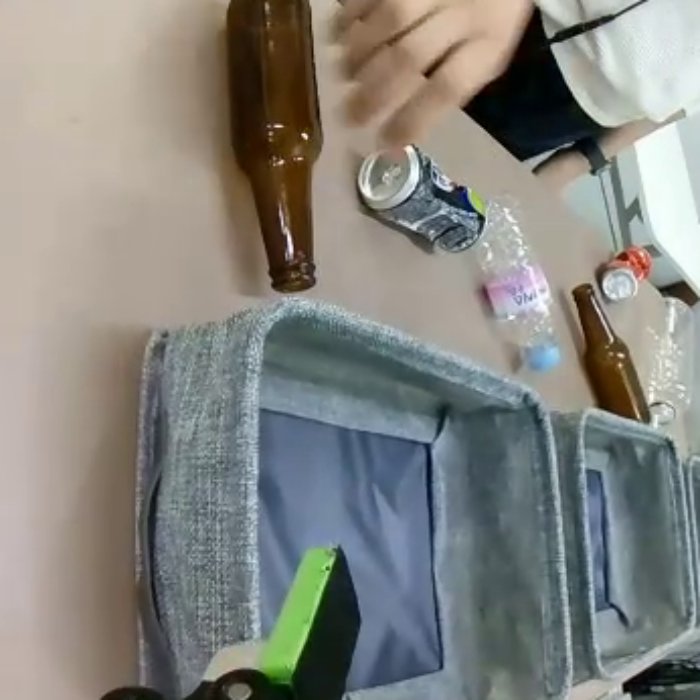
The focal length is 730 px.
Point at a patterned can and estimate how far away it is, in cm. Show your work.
Location: (405, 189)
Endpoints: (398, 228), (442, 172)
Size in pixels = sqrt((442 - 398)**2 + (228 - 172)**2) = 71 px
Physical size ~ 5.2 cm
Depth = focal length * physical size / size in pixels = 730 * 5.2 / 71 = 53.5 cm
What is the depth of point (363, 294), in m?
0.505
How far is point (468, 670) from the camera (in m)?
0.483
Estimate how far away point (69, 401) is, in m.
0.289
